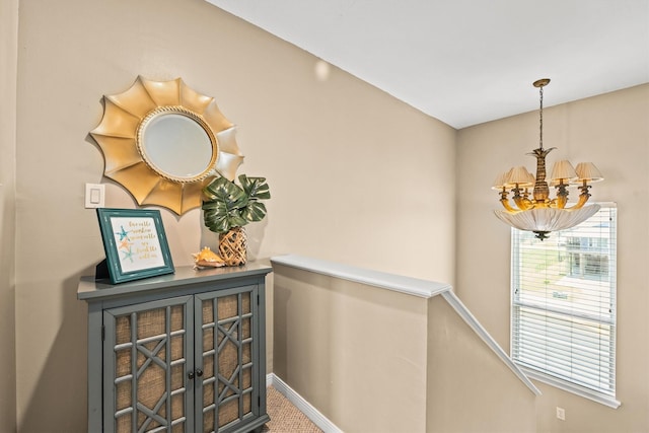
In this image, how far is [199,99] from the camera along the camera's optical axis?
69.1 inches

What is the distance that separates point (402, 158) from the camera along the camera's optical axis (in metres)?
3.22

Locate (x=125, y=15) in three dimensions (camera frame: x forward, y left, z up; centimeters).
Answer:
(154, 99, 100)

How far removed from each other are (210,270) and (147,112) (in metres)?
0.87

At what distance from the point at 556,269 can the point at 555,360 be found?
3.26ft

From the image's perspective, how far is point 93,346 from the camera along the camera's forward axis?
41.8 inches

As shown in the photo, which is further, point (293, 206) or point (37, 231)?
point (293, 206)

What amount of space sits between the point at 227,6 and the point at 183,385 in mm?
2050

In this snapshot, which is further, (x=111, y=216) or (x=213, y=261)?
(x=213, y=261)

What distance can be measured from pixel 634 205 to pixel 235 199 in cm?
348

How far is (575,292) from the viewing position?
10.5 ft

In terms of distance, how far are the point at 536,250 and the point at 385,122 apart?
2225 mm

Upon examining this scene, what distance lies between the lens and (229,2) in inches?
72.3

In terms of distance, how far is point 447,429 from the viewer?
122 cm

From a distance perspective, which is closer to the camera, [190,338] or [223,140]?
[190,338]

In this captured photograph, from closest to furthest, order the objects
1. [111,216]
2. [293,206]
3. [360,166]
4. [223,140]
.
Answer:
[111,216] → [223,140] → [293,206] → [360,166]

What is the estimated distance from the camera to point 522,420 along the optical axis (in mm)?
1816

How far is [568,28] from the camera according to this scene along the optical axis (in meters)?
2.00

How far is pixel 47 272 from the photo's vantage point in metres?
1.36

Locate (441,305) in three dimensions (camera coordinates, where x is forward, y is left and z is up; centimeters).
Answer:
(121, -46, -35)

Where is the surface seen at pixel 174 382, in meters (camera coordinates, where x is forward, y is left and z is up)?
(1.26, 0.61, -0.68)

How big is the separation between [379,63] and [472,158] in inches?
81.0

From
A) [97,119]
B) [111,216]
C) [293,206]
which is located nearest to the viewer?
[111,216]
